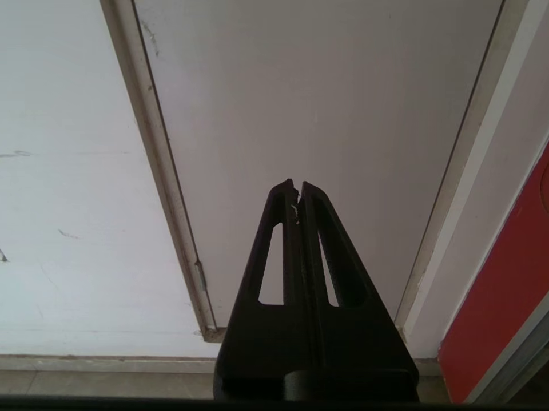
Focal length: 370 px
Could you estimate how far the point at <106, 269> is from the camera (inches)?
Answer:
33.4 inches.
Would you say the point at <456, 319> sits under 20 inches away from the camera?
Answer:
Nope.
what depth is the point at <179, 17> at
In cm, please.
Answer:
51.8 centimetres.
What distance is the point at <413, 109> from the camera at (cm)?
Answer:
61.1 centimetres.
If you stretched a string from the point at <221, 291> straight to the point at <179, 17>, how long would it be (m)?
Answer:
0.654 metres.
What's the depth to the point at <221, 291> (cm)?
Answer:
95.1 centimetres.
